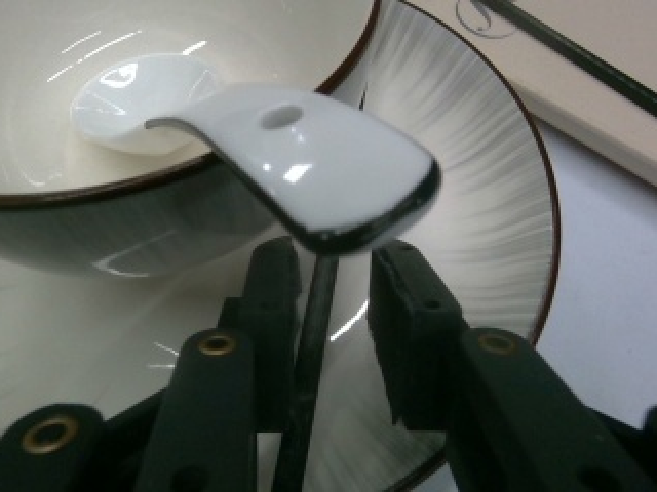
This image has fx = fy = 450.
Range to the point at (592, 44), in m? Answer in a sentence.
The z-distance from the camera to the point at (592, 44) is 0.197 m.
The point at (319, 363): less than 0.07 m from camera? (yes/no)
No
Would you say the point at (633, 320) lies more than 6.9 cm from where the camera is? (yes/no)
Yes
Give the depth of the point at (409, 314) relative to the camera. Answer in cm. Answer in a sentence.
The distance from the camera to the point at (409, 314) is 7.4 cm.
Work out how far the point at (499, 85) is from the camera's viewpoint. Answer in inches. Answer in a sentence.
Measured from the camera, the point at (499, 85) is 5.4 in away.
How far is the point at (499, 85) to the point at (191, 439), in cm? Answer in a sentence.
The direct distance between the point at (499, 85) and the point at (191, 439) works out to 13.2 cm.
